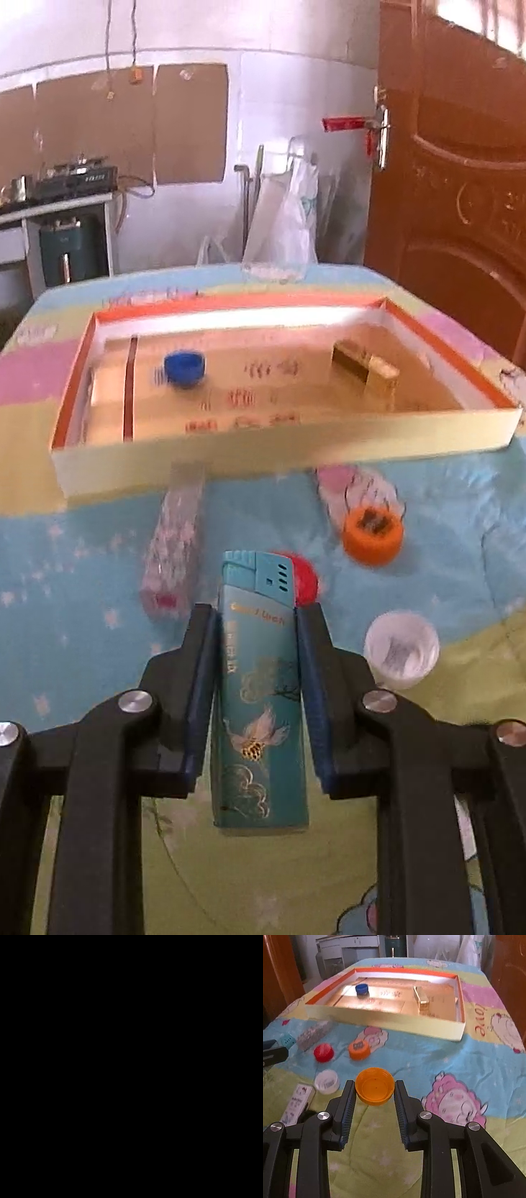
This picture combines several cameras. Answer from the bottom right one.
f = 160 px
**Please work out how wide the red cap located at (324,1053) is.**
It measures about 3cm.

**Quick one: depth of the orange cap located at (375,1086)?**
12cm.

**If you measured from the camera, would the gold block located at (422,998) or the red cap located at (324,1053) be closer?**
Going with the red cap.

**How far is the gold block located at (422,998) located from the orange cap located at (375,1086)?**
It's about 22cm.

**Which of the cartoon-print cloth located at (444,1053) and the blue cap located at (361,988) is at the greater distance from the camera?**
It's the blue cap.

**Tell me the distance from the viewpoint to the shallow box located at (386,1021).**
I'd estimate 25cm.

